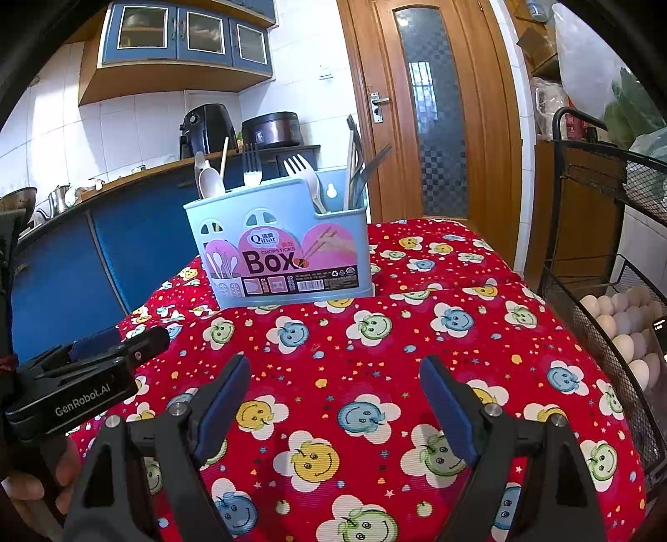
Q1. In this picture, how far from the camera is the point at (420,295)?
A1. ~236 mm

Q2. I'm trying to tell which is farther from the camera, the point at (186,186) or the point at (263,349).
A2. The point at (186,186)

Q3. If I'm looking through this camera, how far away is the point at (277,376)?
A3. ~192 mm

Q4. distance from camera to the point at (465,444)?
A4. ~61 mm

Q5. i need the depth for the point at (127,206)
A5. ~473 mm

